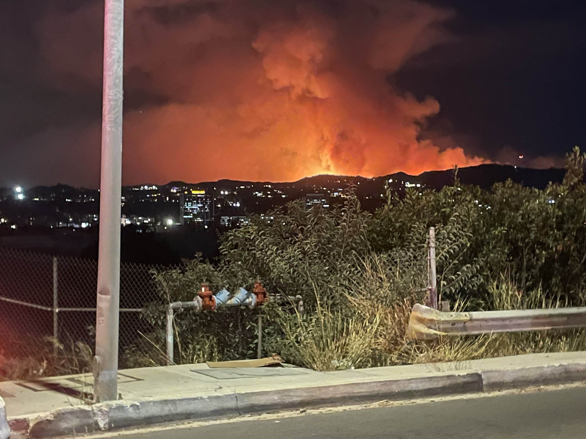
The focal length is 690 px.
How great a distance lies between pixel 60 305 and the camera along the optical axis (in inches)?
920

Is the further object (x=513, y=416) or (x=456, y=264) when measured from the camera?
(x=456, y=264)

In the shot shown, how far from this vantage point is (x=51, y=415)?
5.75 m

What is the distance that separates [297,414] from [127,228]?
4145cm

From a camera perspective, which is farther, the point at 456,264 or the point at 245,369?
the point at 456,264

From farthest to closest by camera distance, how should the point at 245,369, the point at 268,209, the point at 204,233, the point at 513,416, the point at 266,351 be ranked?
1. the point at 204,233
2. the point at 268,209
3. the point at 266,351
4. the point at 245,369
5. the point at 513,416

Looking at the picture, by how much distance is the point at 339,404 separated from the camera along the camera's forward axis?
22.7 feet

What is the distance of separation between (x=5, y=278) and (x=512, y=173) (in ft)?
40.6

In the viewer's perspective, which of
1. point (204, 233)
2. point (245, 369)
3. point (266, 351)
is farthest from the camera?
point (204, 233)

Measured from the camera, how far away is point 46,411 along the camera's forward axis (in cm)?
580

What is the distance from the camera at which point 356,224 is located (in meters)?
11.0

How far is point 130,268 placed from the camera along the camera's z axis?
38.9 feet

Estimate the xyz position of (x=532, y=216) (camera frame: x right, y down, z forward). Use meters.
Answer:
(3.88, -0.05, 11.22)

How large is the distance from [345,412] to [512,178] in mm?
7166

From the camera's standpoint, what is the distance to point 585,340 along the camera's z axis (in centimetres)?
959

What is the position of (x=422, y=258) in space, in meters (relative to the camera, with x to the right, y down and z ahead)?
(1.87, 0.57, 9.93)

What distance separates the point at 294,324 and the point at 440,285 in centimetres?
220

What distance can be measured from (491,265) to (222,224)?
324 inches

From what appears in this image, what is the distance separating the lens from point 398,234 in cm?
1158

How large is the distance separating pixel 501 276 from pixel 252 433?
5.88 metres

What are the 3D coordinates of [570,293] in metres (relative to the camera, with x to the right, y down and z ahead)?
(4.51, 1.21, 11.23)

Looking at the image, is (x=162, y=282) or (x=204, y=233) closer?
(x=162, y=282)

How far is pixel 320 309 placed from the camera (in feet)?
29.4
